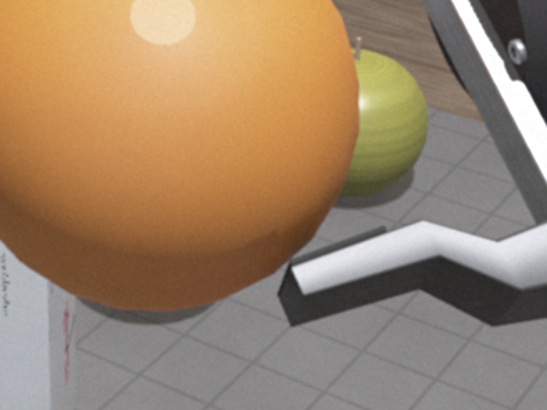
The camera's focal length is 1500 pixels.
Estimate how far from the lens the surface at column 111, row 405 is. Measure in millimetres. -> about 569 millimetres
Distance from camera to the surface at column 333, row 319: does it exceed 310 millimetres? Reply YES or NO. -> YES
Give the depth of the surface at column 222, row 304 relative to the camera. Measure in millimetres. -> about 631 millimetres
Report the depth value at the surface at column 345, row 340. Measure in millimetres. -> about 615 millimetres
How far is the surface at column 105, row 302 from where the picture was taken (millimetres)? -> about 292 millimetres
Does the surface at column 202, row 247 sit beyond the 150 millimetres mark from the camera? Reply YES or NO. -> YES
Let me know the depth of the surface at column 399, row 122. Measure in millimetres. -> about 678 millimetres
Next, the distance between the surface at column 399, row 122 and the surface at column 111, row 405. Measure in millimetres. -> about 196 millimetres
